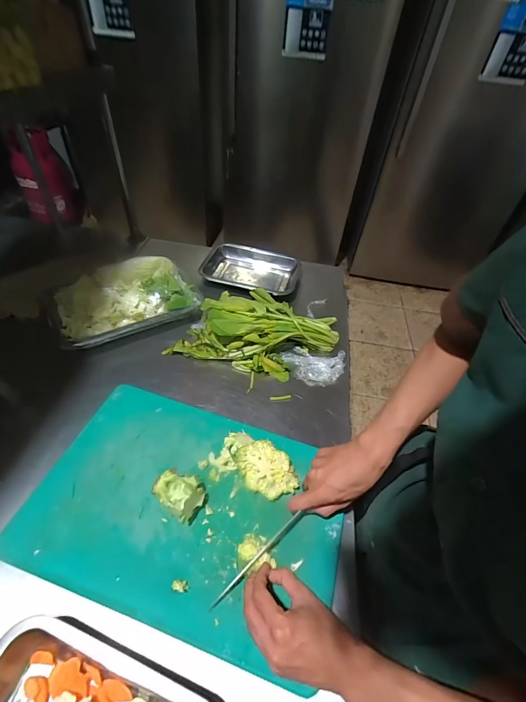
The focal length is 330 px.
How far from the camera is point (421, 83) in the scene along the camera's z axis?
60.49 inches

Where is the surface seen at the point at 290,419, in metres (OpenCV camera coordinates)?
(0.051, 0.129, 0.620)

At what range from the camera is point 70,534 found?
0.447m

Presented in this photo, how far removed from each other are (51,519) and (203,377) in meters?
0.327

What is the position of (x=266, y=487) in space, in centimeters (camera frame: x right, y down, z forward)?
(0.5, 20.7, 49.5)

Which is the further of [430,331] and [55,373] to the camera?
[430,331]

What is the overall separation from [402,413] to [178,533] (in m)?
0.354

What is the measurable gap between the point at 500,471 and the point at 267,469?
0.319 metres

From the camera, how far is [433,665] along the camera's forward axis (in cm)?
33.9

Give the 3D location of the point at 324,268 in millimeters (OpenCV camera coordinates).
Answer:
(200, -267, 1063)

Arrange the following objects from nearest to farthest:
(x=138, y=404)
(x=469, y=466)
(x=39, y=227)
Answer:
(x=469, y=466), (x=138, y=404), (x=39, y=227)

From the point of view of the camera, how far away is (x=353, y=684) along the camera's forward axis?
327 mm

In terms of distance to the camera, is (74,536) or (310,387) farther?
(310,387)

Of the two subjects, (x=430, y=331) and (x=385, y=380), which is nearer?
(x=385, y=380)

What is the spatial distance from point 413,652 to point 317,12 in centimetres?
196.9

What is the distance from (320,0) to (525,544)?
184.1 cm

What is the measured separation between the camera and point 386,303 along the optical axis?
2179 millimetres

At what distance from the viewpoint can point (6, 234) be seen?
88.1 cm

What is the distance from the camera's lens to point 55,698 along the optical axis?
348mm

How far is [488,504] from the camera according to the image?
25.3 centimetres

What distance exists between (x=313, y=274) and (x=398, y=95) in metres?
1.260

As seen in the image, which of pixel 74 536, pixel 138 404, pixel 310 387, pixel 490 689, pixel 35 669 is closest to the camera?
pixel 490 689

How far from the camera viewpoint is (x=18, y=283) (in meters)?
0.800
